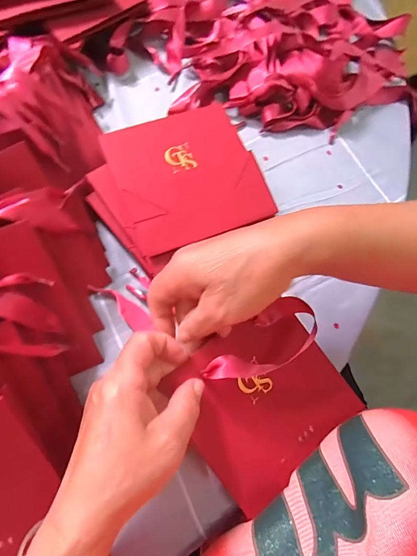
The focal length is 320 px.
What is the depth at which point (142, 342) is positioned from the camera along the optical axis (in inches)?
8.54

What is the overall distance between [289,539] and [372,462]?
7.4 centimetres

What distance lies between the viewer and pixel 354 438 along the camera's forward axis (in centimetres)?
24.0

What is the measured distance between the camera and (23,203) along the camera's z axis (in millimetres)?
239

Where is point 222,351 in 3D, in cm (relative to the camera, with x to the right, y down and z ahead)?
(1.0, 5.9, 25.8)

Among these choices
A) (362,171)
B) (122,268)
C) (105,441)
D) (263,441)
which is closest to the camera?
(105,441)

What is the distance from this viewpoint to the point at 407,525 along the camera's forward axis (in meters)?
0.18

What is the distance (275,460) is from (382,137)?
394 mm

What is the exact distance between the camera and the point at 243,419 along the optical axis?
25.9 cm

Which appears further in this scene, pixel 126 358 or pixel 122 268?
pixel 122 268

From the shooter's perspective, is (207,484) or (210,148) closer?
(207,484)

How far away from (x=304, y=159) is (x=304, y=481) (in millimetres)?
331

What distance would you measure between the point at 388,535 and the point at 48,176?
13.46 inches

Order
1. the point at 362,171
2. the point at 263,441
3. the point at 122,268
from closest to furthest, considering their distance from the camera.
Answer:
the point at 263,441, the point at 122,268, the point at 362,171

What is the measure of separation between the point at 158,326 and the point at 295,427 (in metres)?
0.15

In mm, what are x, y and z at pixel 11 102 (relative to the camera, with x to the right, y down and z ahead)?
(-163, -144, 259)

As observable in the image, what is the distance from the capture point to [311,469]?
0.807ft

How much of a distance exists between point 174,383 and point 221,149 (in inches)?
9.25

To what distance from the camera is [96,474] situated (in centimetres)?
17.1

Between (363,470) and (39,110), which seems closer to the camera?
(363,470)

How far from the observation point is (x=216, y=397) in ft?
0.83

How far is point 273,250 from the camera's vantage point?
200 mm

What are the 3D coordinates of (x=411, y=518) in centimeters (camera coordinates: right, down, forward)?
(11.1, 13.2, 18.2)
